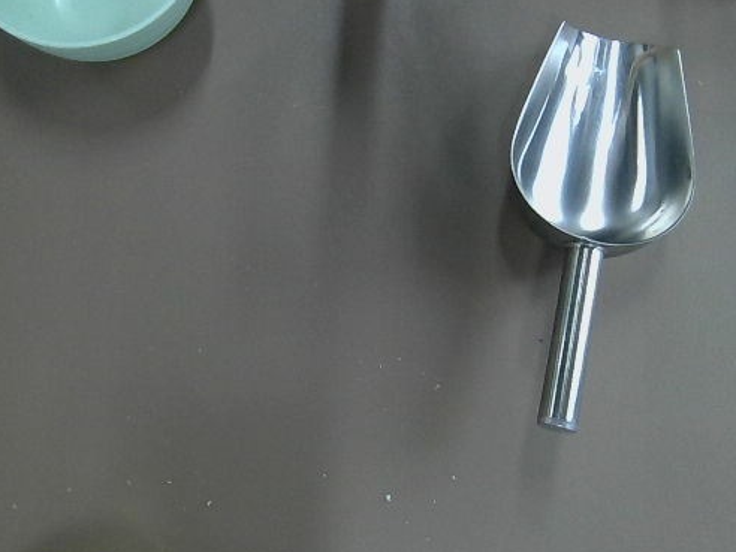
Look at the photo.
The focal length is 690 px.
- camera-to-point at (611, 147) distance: 15 inches
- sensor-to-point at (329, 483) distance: 15 inches
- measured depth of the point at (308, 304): 15 inches
